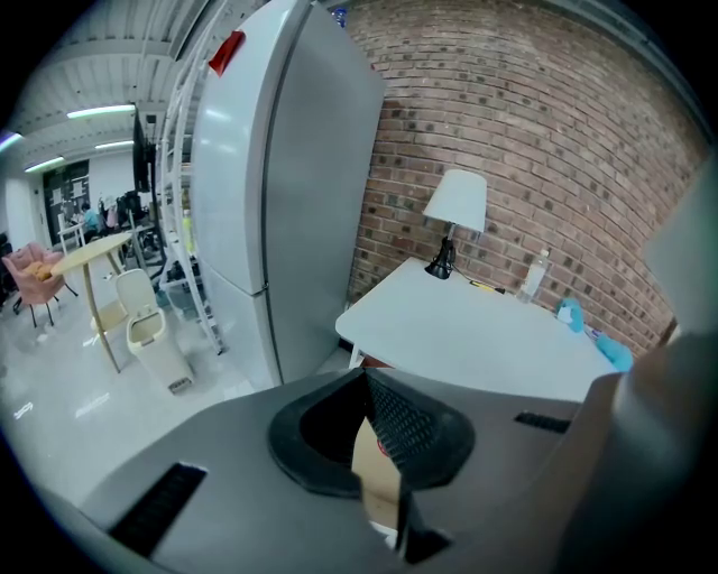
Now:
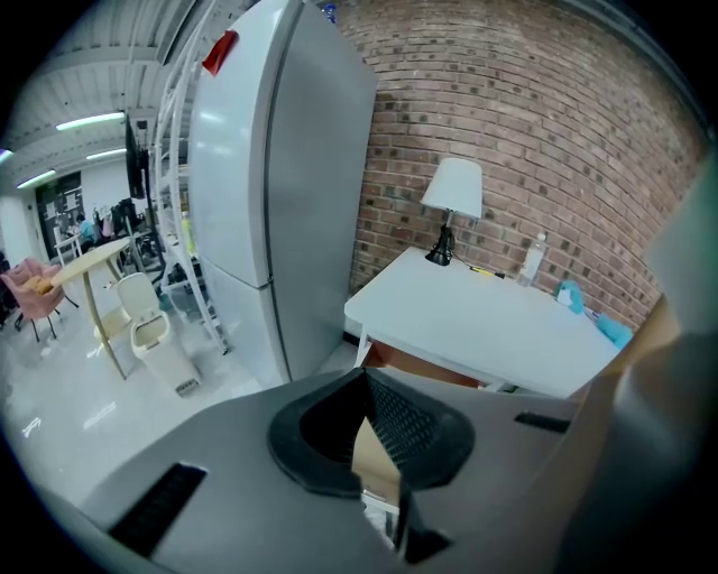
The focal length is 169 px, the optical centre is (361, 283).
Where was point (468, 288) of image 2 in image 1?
[466, 305]
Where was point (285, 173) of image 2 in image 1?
[284, 179]
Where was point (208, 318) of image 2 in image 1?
[204, 318]
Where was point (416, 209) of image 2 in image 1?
[418, 219]
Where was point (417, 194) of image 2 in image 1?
[420, 204]
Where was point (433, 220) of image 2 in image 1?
[435, 231]
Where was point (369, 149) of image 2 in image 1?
[374, 157]
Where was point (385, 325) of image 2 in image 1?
[378, 341]
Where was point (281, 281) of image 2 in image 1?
[275, 289]
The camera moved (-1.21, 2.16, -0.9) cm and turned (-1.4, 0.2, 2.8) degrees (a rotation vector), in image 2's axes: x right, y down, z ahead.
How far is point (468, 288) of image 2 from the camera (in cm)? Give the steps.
In image 1: (466, 305)
Lens distortion: too large to triangulate
Depth by eye: about 45.1 cm
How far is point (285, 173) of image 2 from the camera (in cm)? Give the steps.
In image 1: (284, 179)
Lens distortion: too large to triangulate
Depth by eye: about 35.5 cm
